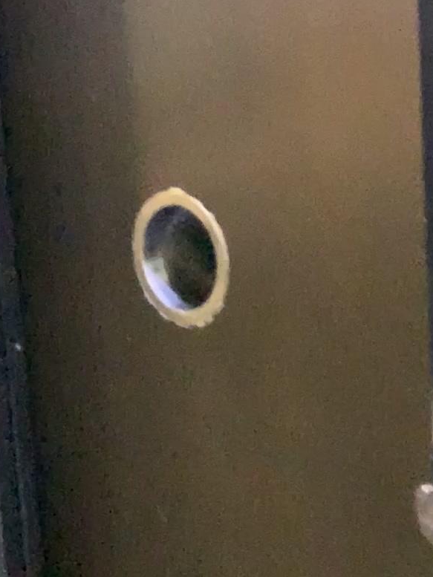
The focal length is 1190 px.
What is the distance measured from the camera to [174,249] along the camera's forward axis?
5.53 ft

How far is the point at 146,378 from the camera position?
1717 mm

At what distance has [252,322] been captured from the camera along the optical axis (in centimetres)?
155

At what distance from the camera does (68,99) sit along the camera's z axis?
172 cm

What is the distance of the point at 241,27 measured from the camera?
1.45 m

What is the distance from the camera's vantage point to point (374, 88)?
133cm

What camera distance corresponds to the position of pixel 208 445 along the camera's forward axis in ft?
5.44

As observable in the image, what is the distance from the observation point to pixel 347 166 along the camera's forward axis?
4.53 feet

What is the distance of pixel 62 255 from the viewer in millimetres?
1805
